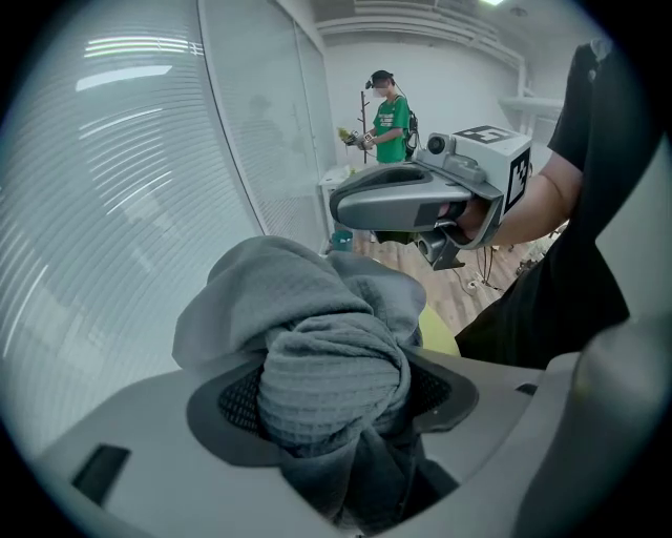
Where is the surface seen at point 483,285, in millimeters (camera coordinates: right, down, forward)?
(1614, 161, 1367)

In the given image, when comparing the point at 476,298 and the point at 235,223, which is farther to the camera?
the point at 476,298

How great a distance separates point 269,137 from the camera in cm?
66.1

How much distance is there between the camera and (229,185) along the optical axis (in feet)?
1.660

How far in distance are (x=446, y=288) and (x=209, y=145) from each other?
193.2 centimetres

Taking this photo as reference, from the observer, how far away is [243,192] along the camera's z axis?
22.92 inches

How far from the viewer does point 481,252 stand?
1.682m

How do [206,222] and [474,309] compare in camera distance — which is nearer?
[206,222]

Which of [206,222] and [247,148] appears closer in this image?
[206,222]

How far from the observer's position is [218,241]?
49.9 centimetres

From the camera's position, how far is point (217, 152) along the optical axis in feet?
1.362

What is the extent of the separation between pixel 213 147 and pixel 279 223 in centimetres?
54.0

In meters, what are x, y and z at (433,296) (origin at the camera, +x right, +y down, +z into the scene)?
(0.894, 0.243, 1.324)

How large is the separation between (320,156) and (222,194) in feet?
4.603

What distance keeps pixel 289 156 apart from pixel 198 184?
27.99 inches

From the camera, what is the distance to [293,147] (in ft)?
3.023

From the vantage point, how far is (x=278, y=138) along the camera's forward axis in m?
0.742
